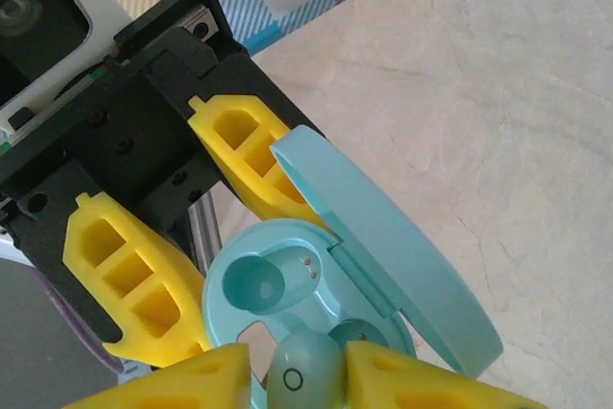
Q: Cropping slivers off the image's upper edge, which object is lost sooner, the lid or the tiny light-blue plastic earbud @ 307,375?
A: the lid
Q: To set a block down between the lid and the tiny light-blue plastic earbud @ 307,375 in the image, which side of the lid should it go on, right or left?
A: left
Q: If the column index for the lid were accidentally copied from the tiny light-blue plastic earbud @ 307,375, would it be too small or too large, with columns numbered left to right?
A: too small
